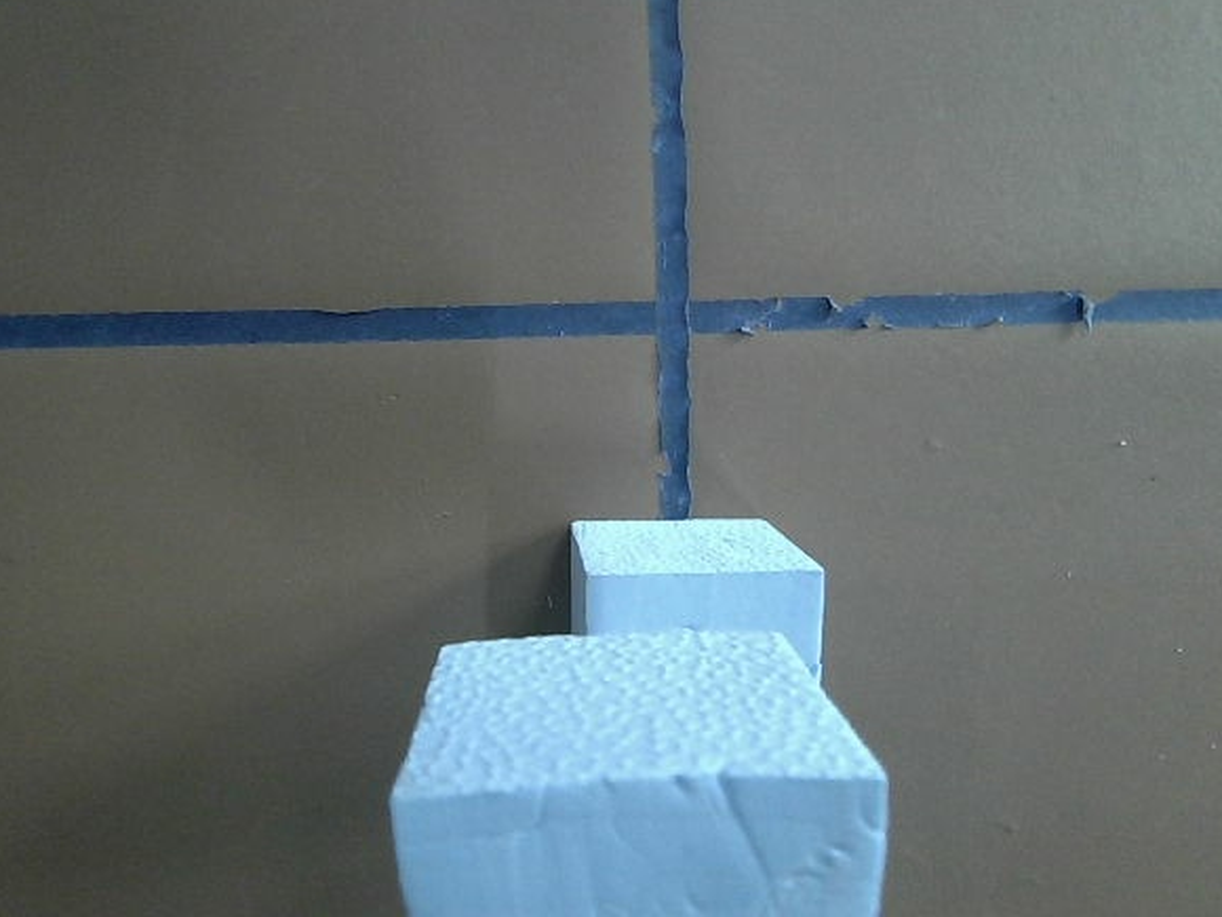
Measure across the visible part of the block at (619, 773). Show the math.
Actual span ~ 6.3 cm
Opposite edges: (401, 773), (883, 773)
Span in pixels = 883 - 401 = 482 px
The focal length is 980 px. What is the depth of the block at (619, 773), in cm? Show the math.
Distance from the camera = focal length * actual span / span in pixels = 980 * 6.3 / 482 = 12.8 cm
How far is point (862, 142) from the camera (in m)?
0.291
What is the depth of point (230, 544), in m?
0.291
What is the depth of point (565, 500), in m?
0.295
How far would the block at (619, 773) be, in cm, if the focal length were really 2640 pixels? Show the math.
Distance from the camera = focal length * actual span / span in pixels = 2640 * 6.3 / 482 = 34.5 cm
